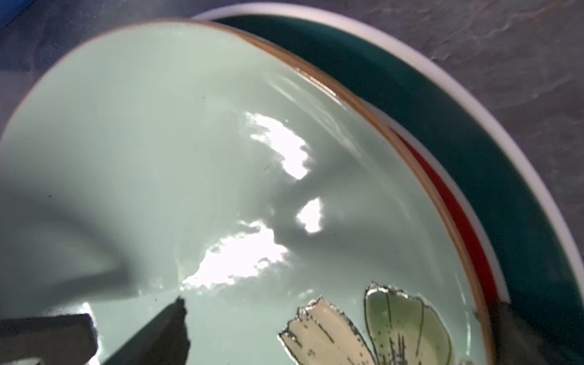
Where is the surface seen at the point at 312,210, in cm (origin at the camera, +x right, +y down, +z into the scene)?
(0.8, 0.8, 11.1)

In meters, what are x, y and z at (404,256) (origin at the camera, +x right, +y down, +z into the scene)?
(0.033, 0.020, 0.096)

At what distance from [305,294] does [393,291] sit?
0.035 meters

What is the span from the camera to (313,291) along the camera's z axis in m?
0.122

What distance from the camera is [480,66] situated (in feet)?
0.289

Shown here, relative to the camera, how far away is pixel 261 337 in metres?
0.141

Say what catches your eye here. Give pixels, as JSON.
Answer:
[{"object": "teal-rimmed plate", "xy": [498, 155]}]

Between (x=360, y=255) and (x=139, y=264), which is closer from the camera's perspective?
(x=360, y=255)

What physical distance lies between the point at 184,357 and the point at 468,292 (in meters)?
0.081

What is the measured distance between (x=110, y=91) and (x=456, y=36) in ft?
0.366

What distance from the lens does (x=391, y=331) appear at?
107 millimetres

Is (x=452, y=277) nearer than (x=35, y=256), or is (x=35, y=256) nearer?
(x=452, y=277)

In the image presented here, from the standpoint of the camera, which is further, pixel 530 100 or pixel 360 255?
pixel 360 255

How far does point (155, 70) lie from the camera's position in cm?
10.5

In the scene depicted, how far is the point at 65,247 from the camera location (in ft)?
0.520

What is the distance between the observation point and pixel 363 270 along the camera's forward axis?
10.8 cm

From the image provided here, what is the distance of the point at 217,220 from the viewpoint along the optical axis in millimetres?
134

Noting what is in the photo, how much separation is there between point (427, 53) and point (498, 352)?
8.2 centimetres
